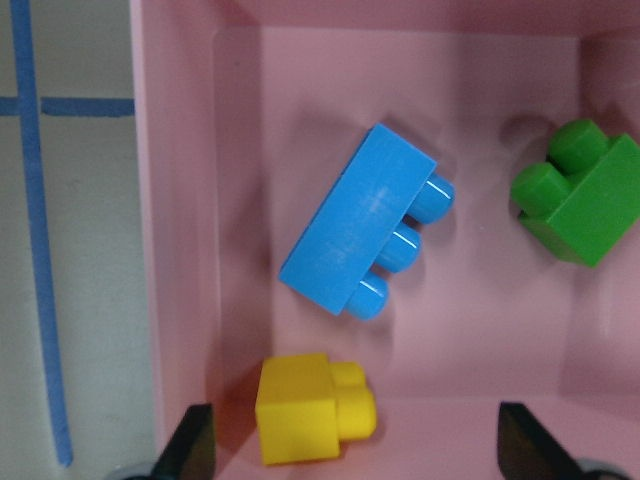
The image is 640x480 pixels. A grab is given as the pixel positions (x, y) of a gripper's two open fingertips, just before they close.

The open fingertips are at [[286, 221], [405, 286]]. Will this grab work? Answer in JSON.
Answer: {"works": true}

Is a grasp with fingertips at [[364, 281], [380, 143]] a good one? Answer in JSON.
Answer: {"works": false, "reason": "too_narrow"}

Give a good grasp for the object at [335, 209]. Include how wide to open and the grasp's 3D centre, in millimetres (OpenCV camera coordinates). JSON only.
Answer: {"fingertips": [[308, 186], [423, 262]], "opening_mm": 84, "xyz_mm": [26, -8, 280]}

